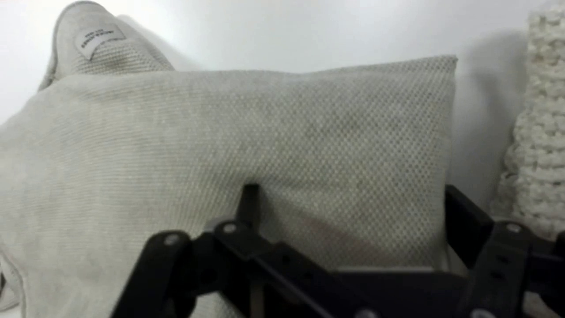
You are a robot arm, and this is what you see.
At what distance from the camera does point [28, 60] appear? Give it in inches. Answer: 10.7 inches.
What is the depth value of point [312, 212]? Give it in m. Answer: 0.144 meters.
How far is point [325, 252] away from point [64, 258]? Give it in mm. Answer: 181 millimeters.
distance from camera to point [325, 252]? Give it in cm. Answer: 14.6 centimeters.
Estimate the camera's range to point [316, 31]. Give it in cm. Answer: 19.4 centimeters.
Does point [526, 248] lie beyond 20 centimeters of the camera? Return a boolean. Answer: False
